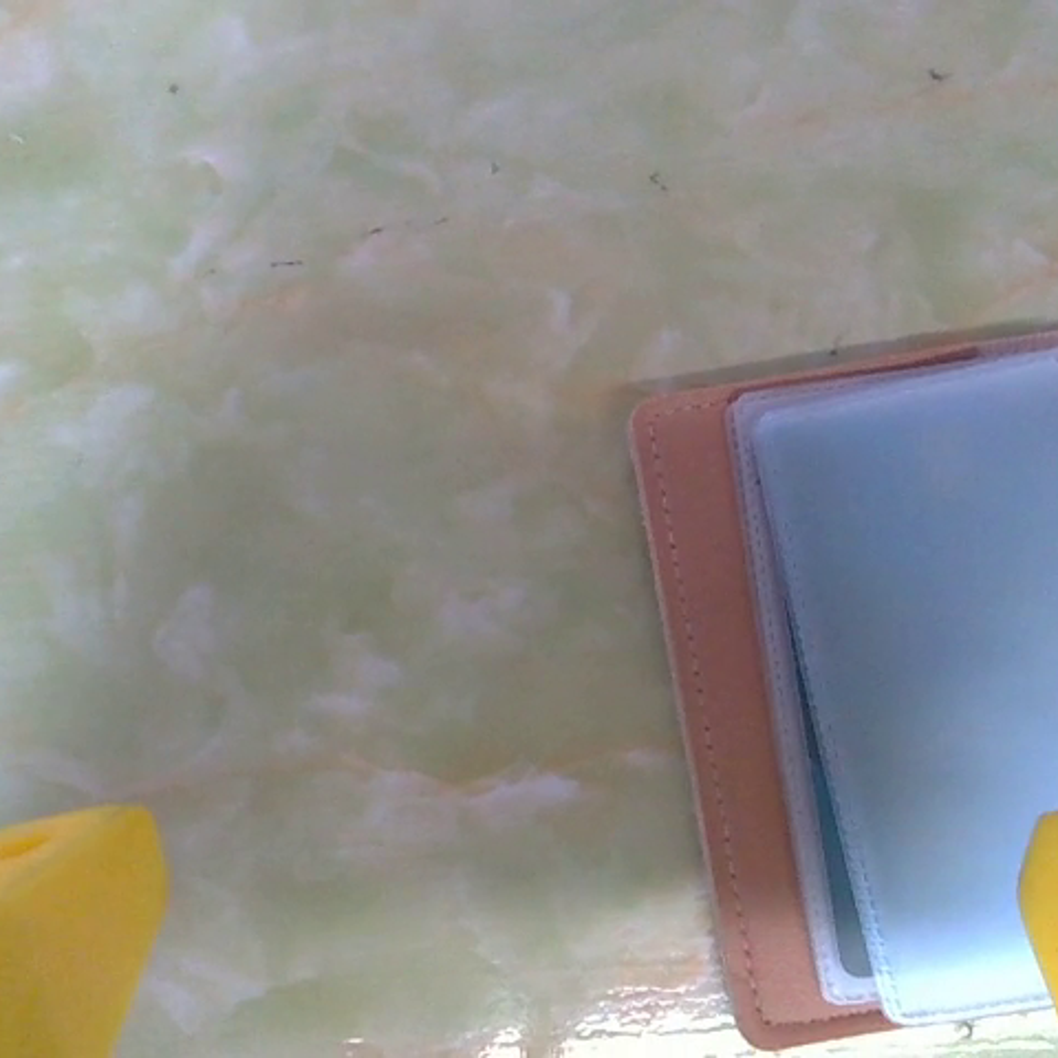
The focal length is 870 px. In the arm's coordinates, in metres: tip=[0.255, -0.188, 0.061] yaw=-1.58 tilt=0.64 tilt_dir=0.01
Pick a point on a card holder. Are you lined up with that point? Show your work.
Card holder: pixel (679, 662)
Going straight down, the gripper lands at: (593, 747)
Gap right in the picture ~ 0.014 m
Gap up in the picture ~ 0.014 m
Picture right, in the arm's axes = (cos(yaw), sin(yaw)) = (cos(-1.58), sin(-1.58)) = (-0.009, -1.000)
Picture up, in the arm's axes = (-sin(yaw), cos(yaw)) = (1.000, -0.009)
Move = gap right * picture right + gap up * picture up = 0.014 * (-0.009, -1.000) + 0.014 * (1.000, -0.009) = (0.014, -0.014) m
Goal = tip + move = (0.255, -0.188) + (0.014, -0.014) = (0.269, -0.202) m
Length of the move = sqrt(0.014**2 + (-0.014)**2) = 0.01980 m
Lined up (within 0.02 m)? 0.01980 < 0.02, so yes
